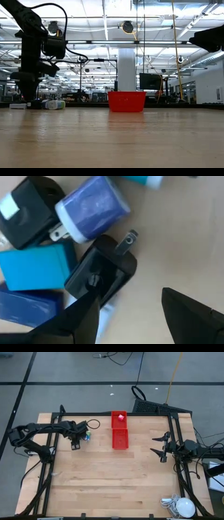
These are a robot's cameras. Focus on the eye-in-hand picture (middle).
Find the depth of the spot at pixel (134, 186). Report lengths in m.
0.122 m.
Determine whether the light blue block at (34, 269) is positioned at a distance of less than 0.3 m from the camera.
Yes.
